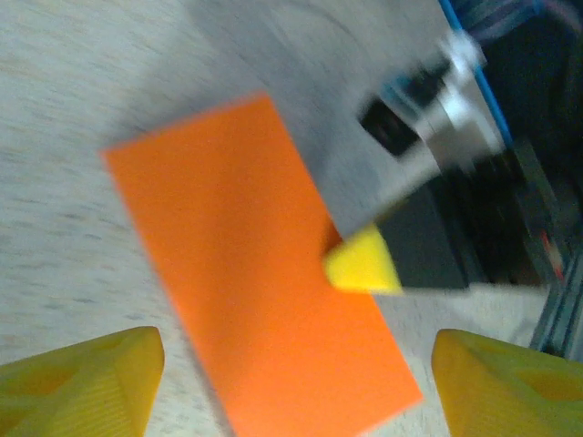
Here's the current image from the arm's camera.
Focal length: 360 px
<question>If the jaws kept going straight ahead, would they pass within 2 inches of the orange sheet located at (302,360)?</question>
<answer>no</answer>
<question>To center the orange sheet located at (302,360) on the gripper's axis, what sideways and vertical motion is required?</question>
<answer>Right by 0.3 centimeters; down by 7.4 centimeters.</answer>
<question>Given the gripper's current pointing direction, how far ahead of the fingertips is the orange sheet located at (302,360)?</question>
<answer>Approx. 6.0 centimeters.</answer>
